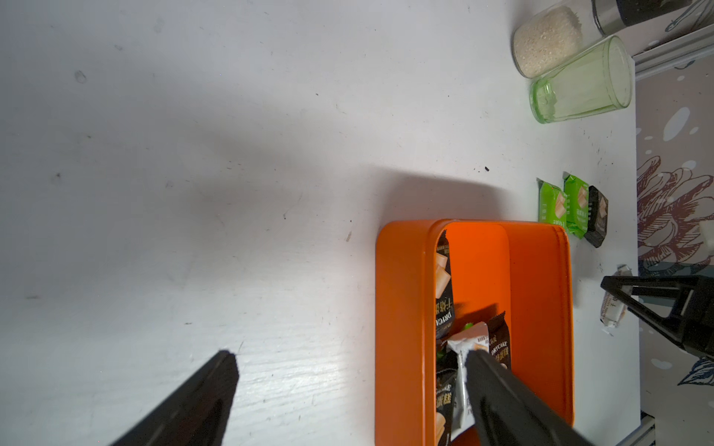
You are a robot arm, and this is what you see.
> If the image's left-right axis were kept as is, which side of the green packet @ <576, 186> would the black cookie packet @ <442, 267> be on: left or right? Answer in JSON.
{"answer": "left"}
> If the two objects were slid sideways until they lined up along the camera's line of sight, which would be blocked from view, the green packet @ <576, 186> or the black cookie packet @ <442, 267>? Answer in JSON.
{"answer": "the green packet"}
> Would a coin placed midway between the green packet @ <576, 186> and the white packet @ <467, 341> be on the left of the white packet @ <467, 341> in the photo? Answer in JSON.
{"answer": "no"}
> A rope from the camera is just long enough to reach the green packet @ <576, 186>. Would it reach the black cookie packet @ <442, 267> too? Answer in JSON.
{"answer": "yes"}
